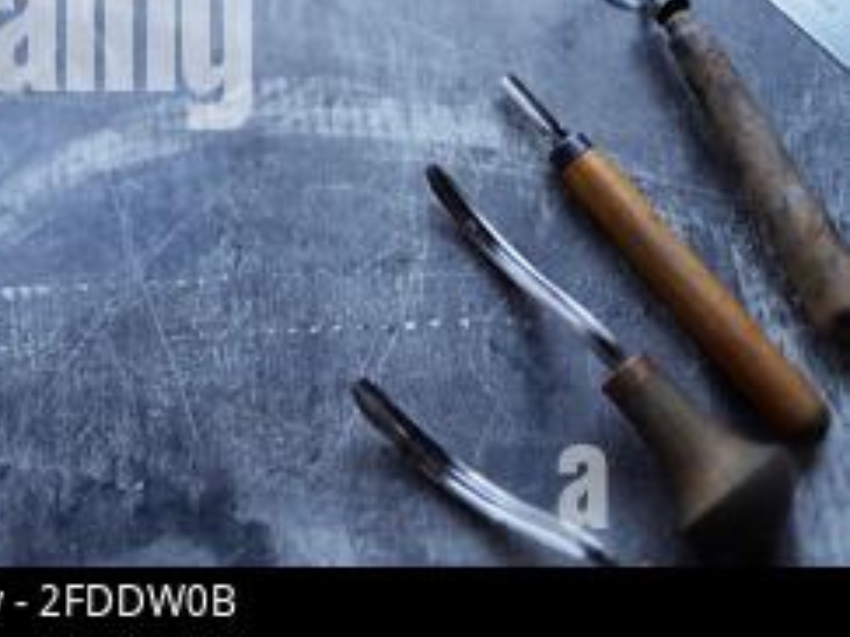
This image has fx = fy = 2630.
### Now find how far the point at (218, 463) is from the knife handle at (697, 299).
132mm

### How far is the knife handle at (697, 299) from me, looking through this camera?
683mm

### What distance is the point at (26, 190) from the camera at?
731mm

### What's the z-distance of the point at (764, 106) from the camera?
719mm

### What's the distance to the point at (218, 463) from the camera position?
692mm

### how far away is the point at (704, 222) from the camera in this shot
709mm

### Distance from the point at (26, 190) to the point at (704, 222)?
185mm

